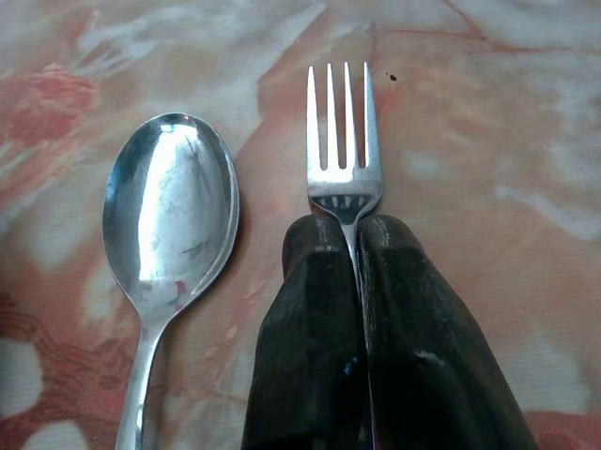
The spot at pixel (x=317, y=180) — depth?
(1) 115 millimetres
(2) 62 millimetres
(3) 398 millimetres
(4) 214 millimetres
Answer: (1)
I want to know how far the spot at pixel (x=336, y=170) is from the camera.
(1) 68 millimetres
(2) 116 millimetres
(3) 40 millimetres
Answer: (2)
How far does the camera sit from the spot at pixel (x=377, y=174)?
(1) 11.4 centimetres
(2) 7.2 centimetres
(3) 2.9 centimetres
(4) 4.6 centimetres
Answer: (1)
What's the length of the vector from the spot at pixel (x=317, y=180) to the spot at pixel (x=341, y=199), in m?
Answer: 0.010 metres
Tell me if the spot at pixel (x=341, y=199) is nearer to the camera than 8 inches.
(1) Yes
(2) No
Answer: (1)
